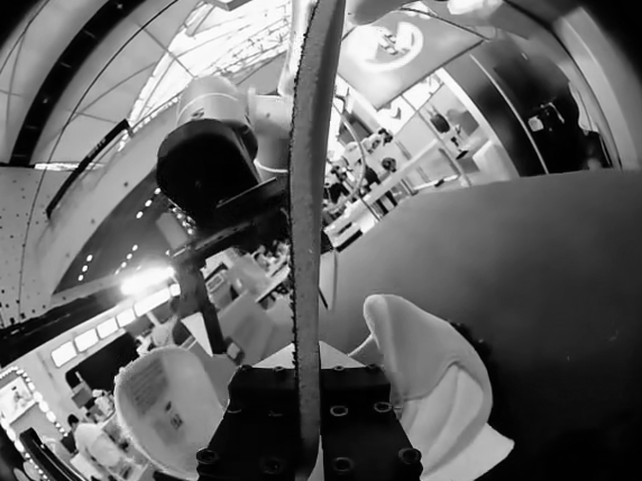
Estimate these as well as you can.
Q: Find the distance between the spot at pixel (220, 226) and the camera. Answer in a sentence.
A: The depth is 18.6cm.
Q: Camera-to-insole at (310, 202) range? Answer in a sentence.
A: I'd estimate 5.5cm.
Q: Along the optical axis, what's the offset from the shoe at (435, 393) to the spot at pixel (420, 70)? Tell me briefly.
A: Something like 96.0cm.
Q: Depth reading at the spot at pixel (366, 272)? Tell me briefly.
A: Roughly 54.0cm.
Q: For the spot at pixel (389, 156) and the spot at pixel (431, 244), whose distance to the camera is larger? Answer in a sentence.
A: The spot at pixel (389, 156) is the more distant one.
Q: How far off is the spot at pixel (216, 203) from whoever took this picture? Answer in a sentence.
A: I'd estimate 17.8cm.
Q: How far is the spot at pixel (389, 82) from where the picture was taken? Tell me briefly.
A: Depth: 110.1cm.
